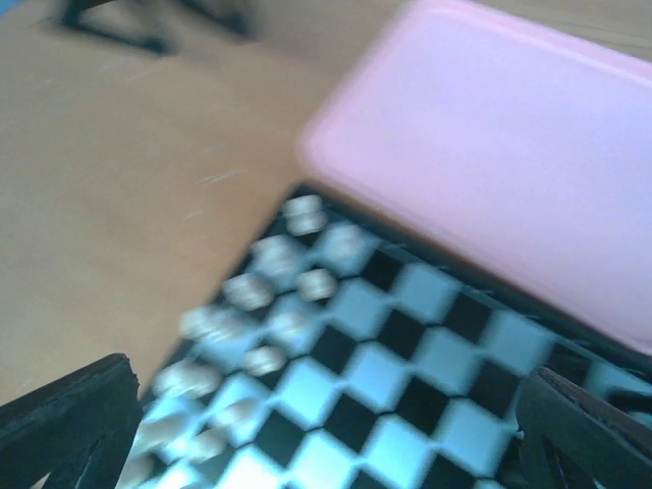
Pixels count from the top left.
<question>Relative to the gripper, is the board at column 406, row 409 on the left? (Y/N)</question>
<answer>N</answer>
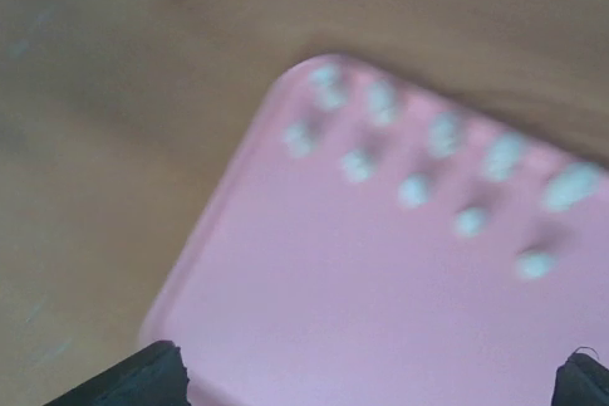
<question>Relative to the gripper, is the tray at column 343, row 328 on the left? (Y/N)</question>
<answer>Y</answer>
